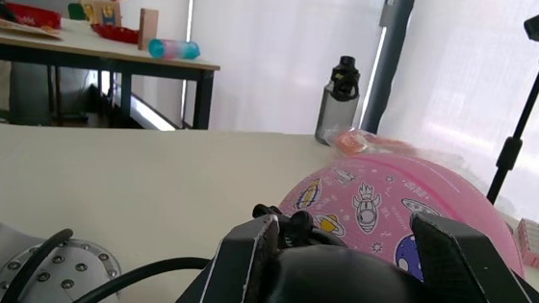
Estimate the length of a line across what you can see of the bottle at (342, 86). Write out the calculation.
True size ≈ 17.4 cm
Endpoints: (334, 128), (348, 56)
Size in the image = √((348 − 334)² + (128 − 56)²) = 73 px
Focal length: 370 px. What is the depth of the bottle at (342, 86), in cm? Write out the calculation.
Depth = focal length × true size ÷ size in the image = 370 × 17.4 ÷ 73 = 88.2 cm
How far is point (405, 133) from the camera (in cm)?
105.4
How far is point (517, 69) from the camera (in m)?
0.81
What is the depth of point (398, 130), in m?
1.07
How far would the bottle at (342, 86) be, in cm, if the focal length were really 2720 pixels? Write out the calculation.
Depth = focal length × true size ÷ size in the image = 2720 × 17.4 ÷ 73 = 648.3 cm
